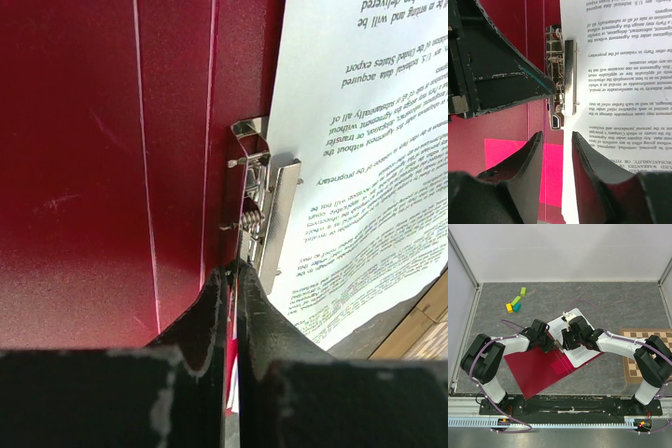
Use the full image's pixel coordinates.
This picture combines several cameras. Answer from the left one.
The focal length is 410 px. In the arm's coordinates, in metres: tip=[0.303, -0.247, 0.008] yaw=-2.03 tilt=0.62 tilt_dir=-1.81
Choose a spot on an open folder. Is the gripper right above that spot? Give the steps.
Open folder: pixel (3, 188)
Going straight down, the gripper lands at: (227, 269)
Error right in the image: about -0.056 m
Error up in the image: about 0.064 m
Image right, in the arm's axes = (cos(yaw), sin(yaw)) = (cos(-2.03), sin(-2.03)) = (-0.443, -0.896)
Image up, in the arm's axes = (-sin(yaw), cos(yaw)) = (0.896, -0.443)
Move = error right * image right + error up * image up = -0.056 * (-0.443, -0.896) + 0.064 * (0.896, -0.443) = (0.082, 0.022) m
Target = tip + move = (0.303, -0.247) + (0.082, 0.022) = (0.385, -0.225) m
Distance to move = sqrt(0.082^2 + 0.022^2) = 0.085 m
Lined up (within 0.02 m)? 0.085 >= 0.02, so no
